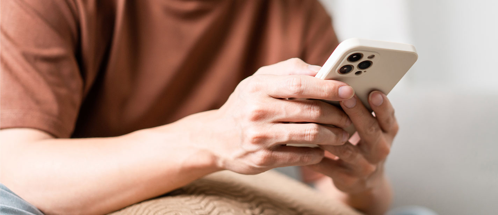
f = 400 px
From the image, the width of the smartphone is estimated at 7.4 centimeters.
